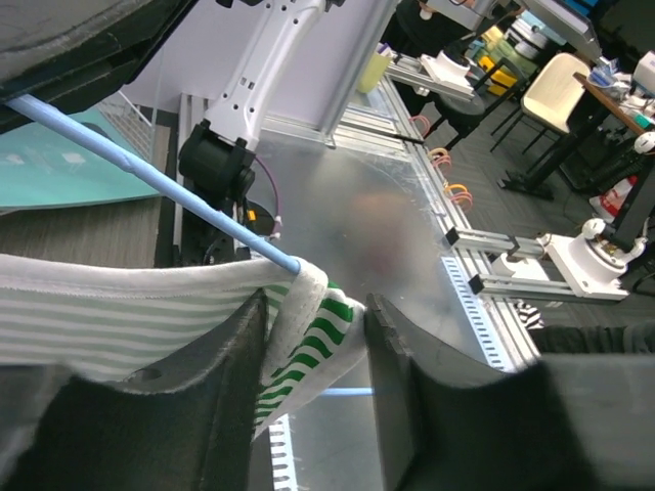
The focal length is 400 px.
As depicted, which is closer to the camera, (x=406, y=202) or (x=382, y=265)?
(x=382, y=265)

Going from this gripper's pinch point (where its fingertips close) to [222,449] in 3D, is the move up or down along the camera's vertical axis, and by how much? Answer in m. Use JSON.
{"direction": "down", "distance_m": 0.018}

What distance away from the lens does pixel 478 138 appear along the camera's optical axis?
3.651 meters

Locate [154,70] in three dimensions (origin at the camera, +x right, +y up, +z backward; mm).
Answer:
(-311, 317, -711)

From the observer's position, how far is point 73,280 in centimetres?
11.9

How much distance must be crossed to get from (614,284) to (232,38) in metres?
0.906

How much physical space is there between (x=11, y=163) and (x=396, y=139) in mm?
777

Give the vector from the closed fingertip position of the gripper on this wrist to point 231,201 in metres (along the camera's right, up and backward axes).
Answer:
(-0.121, 0.079, -0.370)

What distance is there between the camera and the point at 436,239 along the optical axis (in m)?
0.784

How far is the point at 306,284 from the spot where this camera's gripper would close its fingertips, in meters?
0.027

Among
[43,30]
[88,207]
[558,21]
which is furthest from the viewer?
[558,21]

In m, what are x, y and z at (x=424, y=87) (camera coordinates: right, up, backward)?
(0.316, 0.529, -1.319)

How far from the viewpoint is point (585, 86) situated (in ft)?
8.363

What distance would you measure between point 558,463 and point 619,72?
350.0 cm

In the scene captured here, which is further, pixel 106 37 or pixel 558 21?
pixel 558 21

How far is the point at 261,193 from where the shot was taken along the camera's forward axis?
2.180ft

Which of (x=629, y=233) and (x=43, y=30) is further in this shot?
(x=629, y=233)

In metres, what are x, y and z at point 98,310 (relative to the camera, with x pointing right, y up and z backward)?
(-0.073, -0.020, -0.126)

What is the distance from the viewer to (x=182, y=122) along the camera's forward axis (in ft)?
2.310

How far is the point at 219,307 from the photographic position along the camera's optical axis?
13.6 cm

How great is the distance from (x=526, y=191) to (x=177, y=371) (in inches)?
144.84

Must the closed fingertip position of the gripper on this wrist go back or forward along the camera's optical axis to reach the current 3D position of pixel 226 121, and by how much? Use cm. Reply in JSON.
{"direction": "forward", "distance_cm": 31.0}

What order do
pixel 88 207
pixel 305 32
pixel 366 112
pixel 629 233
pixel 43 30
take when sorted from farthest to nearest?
pixel 366 112 > pixel 629 233 > pixel 88 207 > pixel 305 32 > pixel 43 30

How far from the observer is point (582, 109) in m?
3.330

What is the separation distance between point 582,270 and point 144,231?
825mm

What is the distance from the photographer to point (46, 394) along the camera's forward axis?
3.2 cm

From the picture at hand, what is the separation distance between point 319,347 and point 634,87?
347.3 centimetres
